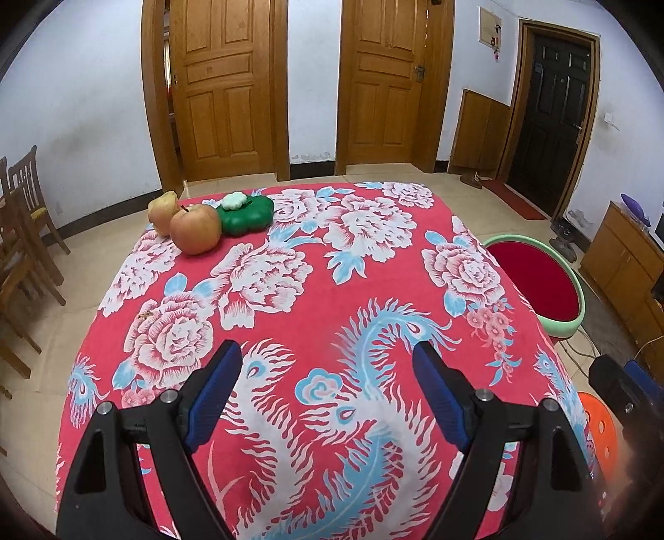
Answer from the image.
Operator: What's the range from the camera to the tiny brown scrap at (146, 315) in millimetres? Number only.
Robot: 231
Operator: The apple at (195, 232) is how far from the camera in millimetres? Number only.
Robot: 277
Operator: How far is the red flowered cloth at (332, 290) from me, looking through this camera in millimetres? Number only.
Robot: 269
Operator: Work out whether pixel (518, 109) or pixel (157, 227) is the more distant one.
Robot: pixel (518, 109)
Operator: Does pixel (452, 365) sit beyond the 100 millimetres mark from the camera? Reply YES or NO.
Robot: YES
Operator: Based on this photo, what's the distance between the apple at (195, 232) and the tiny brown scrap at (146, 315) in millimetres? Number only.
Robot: 116
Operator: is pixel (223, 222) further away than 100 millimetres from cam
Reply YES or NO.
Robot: YES
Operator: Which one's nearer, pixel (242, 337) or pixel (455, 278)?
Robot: pixel (242, 337)
